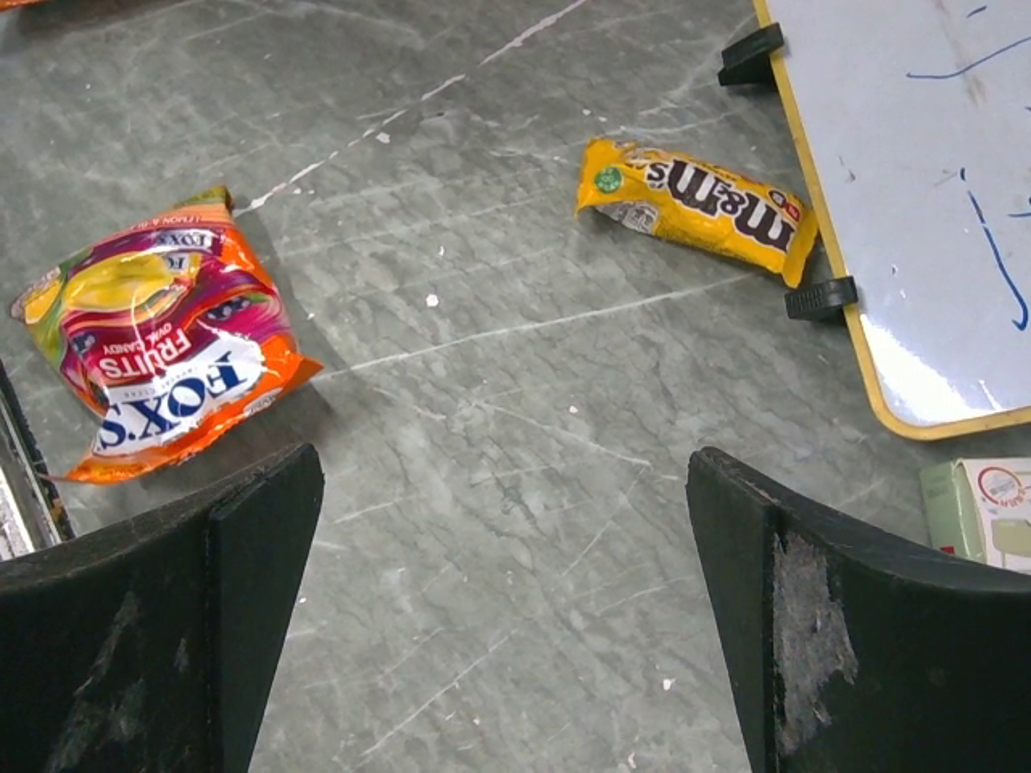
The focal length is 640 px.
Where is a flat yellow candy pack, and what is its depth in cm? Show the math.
Position in the image: (696, 205)
Endpoints: (582, 165), (812, 248)
Size in pixels = √((812 - 582)² + (248 - 165)²) = 245 px
Actual size ≈ 12.7 cm
Depth = focal length × actual size / size in pixels = 640 × 12.7 / 245 = 33.2 cm
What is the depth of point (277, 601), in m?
0.122
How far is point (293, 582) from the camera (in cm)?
13.0
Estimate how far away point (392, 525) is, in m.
0.314
